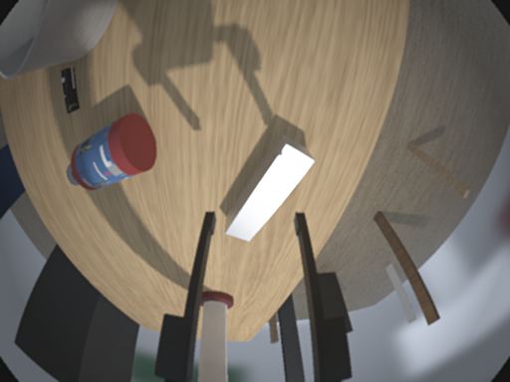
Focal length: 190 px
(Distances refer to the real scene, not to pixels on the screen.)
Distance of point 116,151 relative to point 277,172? 14.3cm.
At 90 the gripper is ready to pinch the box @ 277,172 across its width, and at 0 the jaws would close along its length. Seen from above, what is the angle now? 61°.
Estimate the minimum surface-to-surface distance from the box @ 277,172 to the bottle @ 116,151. 10.0cm.
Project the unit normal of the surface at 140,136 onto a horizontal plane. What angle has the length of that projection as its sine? 90°.
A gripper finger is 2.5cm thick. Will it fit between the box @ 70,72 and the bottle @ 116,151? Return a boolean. True
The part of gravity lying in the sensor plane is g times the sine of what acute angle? 36°.
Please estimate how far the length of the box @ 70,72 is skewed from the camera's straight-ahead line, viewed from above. 6°.
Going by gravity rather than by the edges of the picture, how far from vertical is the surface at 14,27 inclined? 1°.
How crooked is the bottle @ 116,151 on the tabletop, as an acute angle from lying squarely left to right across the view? 13°.
